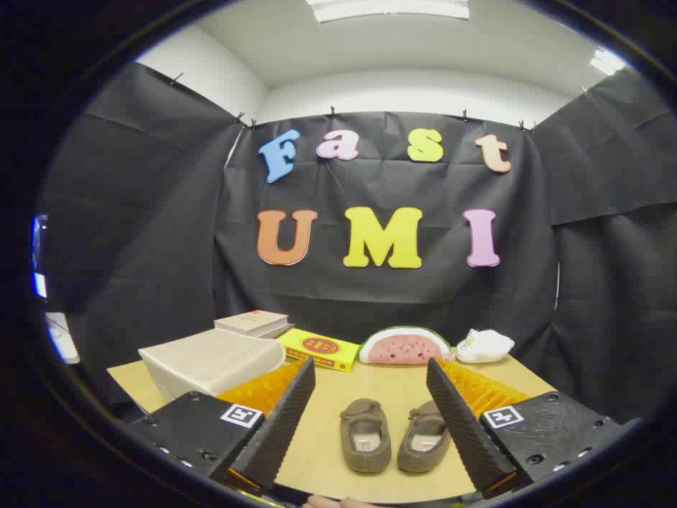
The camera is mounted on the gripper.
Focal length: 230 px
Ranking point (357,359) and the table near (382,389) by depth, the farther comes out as point (357,359).
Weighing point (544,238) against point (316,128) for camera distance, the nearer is point (544,238).
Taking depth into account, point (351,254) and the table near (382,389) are 27.3in apart.
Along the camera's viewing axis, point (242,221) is 50.1in out.
